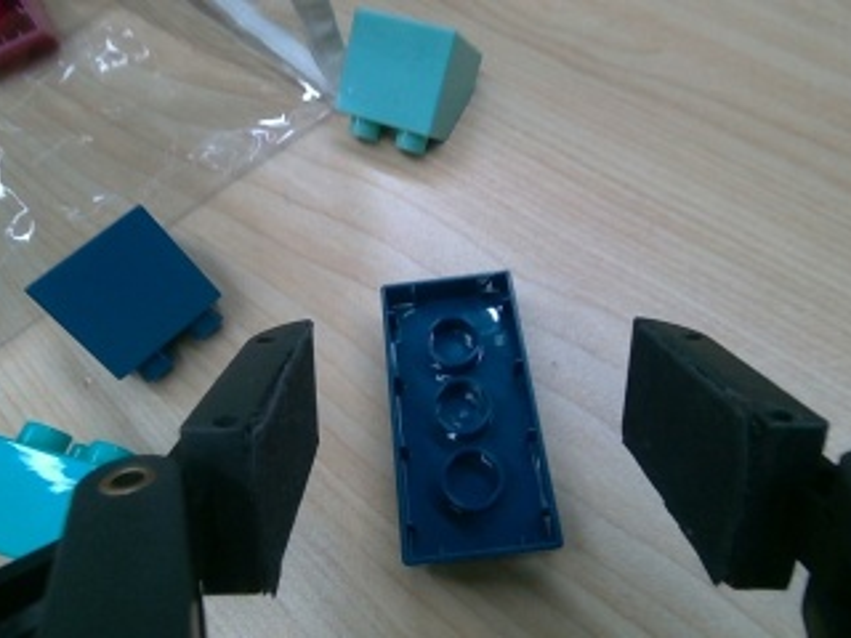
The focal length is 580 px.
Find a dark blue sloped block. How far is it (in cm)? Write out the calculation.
Position in the image: (126, 288)
Opposite edges: (81, 345), (184, 253)
Apparent span = sqrt((184 - 81)^2 + (345 - 253)^2) = 138 px
Actual span ≈ 3.1 cm
Distance = focal length * actual span / apparent span = 580 * 3.1 / 138 = 13.0 cm
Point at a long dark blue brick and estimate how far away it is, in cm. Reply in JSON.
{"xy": [466, 413], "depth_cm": 13.0}
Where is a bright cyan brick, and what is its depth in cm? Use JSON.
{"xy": [11, 487], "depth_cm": 10.7}
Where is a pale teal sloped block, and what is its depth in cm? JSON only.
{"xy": [408, 78], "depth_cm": 16.2}
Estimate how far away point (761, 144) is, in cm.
17.0
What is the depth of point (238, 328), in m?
0.154
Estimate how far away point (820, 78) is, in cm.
18.1
